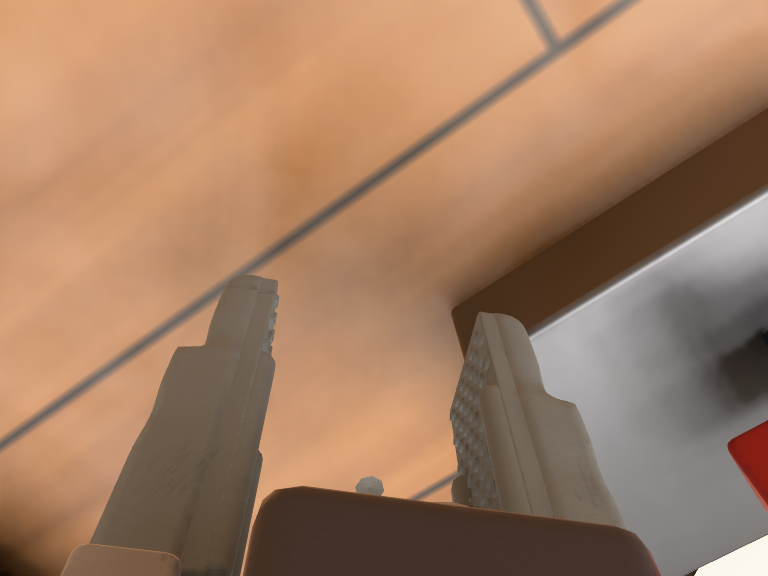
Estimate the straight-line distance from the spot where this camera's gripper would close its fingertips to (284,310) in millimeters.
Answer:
34

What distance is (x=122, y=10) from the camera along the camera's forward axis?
0.145 meters

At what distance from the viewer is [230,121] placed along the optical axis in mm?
158

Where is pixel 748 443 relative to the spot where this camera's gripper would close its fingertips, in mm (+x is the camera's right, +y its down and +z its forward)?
(76, 18, -15)

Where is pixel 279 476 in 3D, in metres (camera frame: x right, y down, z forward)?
(-0.031, 0.055, 0.209)

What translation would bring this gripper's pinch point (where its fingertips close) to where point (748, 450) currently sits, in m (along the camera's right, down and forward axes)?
(0.076, 0.019, -0.017)

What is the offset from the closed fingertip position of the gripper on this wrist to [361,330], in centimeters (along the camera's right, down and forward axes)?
(-0.3, -0.2, 2.9)

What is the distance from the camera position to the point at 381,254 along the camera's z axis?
0.176 meters

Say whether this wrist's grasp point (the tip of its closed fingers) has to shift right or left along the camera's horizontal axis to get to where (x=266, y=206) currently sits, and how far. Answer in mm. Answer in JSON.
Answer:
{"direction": "left", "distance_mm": 24}

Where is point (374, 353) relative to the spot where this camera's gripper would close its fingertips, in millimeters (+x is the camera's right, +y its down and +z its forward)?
(1, 4, 33)

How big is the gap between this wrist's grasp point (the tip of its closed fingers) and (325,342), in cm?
3.2

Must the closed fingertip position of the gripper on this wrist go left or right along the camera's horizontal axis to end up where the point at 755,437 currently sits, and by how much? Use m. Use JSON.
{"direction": "right", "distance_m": 0.077}

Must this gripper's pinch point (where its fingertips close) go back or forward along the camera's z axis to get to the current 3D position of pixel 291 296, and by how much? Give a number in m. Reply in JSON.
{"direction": "forward", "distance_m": 0.023}

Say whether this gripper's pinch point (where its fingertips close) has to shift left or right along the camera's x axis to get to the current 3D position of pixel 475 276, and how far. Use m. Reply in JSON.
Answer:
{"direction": "right", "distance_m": 0.027}

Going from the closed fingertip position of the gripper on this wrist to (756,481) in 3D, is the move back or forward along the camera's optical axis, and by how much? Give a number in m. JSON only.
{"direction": "back", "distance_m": 0.022}

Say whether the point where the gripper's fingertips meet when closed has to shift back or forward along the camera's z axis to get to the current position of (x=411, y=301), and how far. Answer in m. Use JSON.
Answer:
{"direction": "forward", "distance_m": 0.026}

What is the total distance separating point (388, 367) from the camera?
0.634 ft
